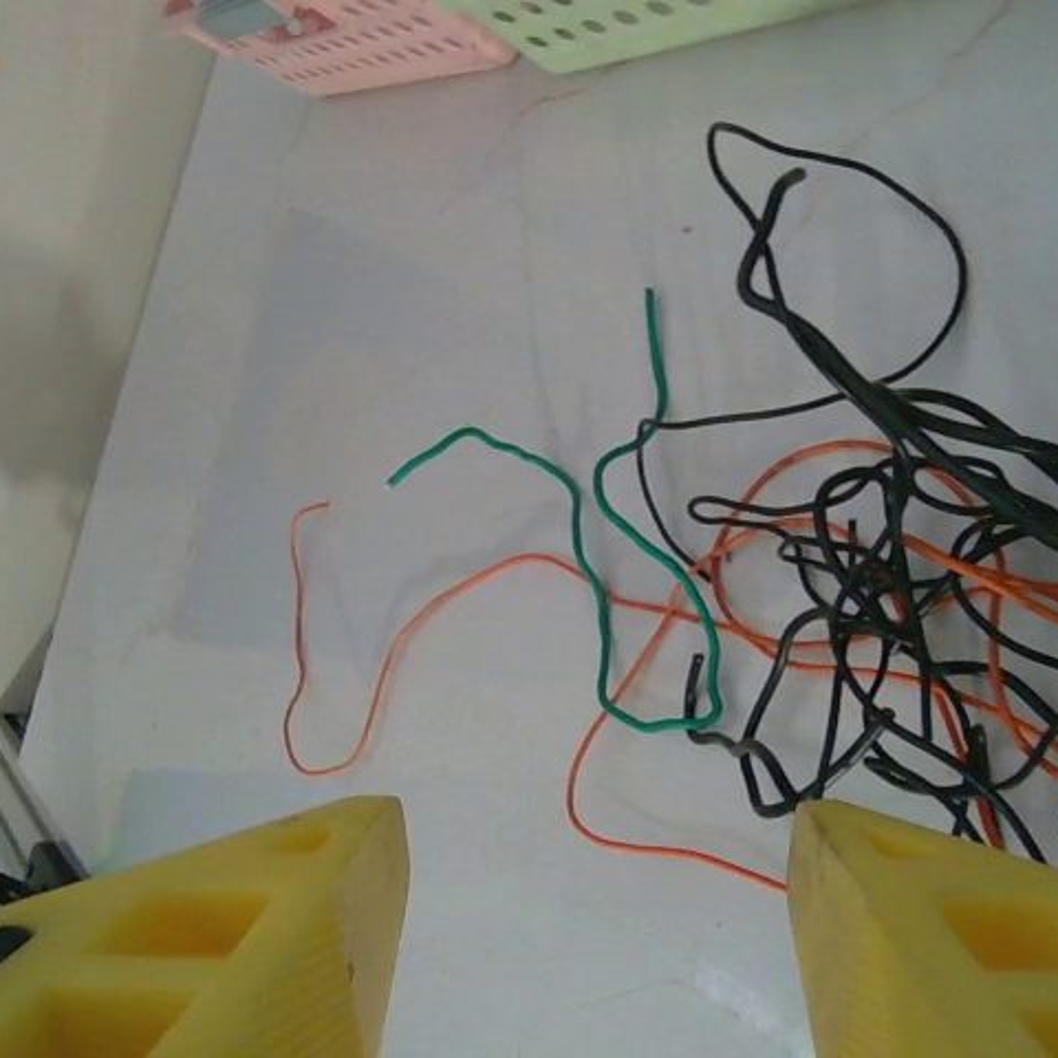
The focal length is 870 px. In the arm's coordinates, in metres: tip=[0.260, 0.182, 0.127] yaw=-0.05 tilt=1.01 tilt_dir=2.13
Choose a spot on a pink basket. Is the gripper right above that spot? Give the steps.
Pink basket: at (349, 45)
Spot straight below the gripper: (971, 820)
Gap right in the image ≈ -0.213 m
Gap up in the image ≈ 0.316 m
Image right, in the arm's axes = (cos(yaw), sin(yaw)) = (cos(-0.05), sin(-0.05)) = (0.999, -0.050)
Image up, in the arm's axes = (-sin(yaw), cos(yaw)) = (0.050, 0.999)
Move = gap right · image right + gap up · image up = -0.213 · (0.999, -0.050) + 0.316 · (0.050, 0.999) = (-0.197, 0.326) m
Goal = tip + move = (0.260, 0.182) + (-0.197, 0.326) = (0.063, 0.508) m
Length of the move = √((-0.197)² + 0.326²) = 0.381 m
Lined up (within 0.02 m)? 0.381 ≥ 0.02, so no
